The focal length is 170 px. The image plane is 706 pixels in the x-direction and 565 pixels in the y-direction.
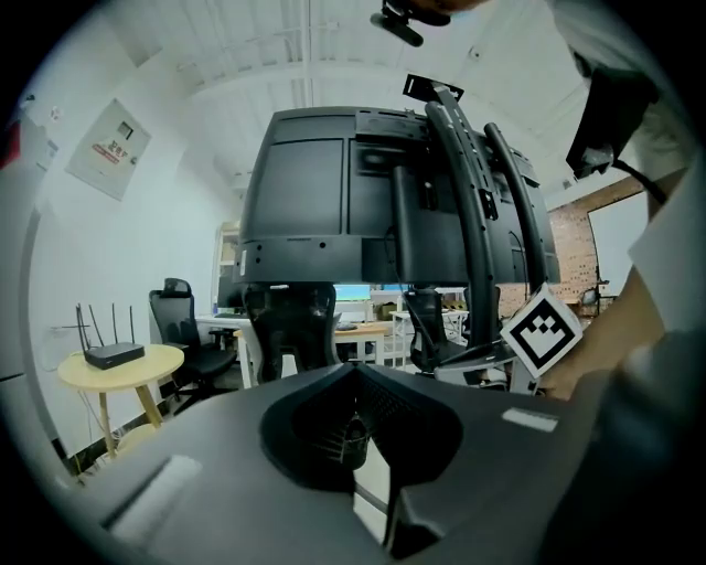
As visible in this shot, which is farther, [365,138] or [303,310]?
[303,310]

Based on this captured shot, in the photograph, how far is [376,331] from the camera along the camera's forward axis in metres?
1.016

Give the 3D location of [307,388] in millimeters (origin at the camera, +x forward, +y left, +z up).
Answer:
(70, 21, -51)

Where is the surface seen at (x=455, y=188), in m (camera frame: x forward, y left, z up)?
(0.282, -0.212, 0.194)

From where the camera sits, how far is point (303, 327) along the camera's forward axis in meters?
0.845

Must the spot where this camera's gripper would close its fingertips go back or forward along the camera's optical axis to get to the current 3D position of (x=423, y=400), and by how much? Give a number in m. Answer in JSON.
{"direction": "back", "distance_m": 0.053}

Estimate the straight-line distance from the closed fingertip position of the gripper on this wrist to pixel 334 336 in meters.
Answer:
0.844

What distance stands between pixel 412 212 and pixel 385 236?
85 mm

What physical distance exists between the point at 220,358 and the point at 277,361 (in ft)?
2.880

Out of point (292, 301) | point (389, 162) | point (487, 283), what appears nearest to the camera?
point (487, 283)

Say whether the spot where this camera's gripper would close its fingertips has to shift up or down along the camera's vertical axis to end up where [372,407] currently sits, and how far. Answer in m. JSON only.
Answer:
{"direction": "down", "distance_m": 0.021}

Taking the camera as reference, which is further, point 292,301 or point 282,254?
point 292,301

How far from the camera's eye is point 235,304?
165.5cm

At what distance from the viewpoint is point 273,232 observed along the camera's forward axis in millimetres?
374

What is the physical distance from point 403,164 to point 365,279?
1.131ft

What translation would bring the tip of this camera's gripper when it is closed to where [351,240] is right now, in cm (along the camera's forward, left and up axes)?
(24.2, 0.8, 14.5)

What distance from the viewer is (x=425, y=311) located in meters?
1.233

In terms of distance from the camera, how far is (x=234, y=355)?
1304 mm

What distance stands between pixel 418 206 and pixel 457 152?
15.1cm

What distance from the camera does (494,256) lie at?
357mm

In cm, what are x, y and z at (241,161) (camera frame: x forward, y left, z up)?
(183.5, 160.5, 176.2)

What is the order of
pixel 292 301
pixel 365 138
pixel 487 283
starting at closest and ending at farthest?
pixel 487 283 < pixel 365 138 < pixel 292 301

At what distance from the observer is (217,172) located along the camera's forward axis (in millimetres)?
1746

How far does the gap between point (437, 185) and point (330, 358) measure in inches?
35.96

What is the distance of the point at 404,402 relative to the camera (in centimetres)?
6.2

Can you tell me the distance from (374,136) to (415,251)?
0.963 feet

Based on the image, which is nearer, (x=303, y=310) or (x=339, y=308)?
(x=303, y=310)
